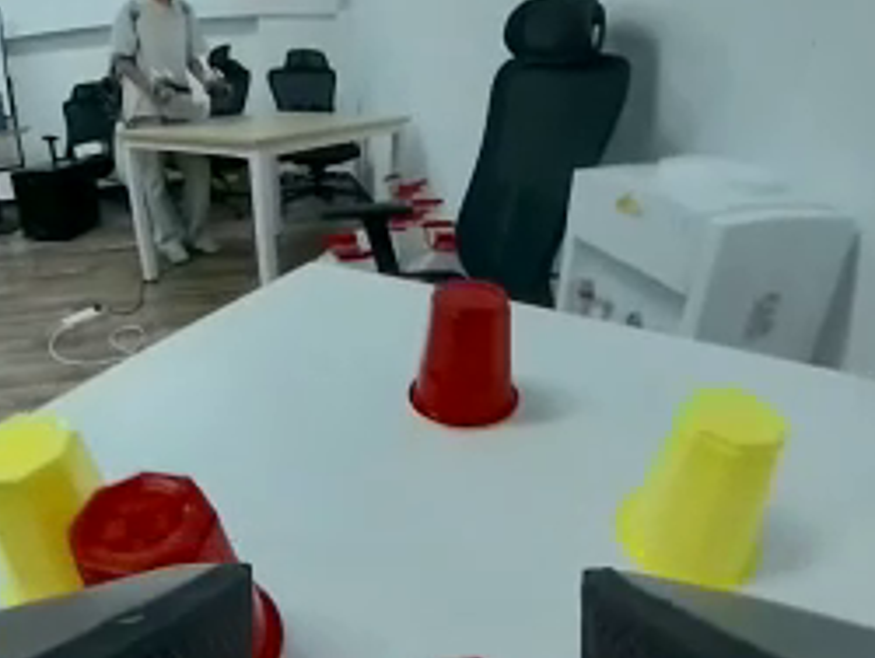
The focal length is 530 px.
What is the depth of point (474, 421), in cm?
32.4
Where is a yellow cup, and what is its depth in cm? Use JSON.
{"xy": [29, 491], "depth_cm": 16.3}
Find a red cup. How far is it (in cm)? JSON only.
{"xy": [463, 355], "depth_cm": 31.4}
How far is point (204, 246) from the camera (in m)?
2.904
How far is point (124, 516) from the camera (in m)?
0.152
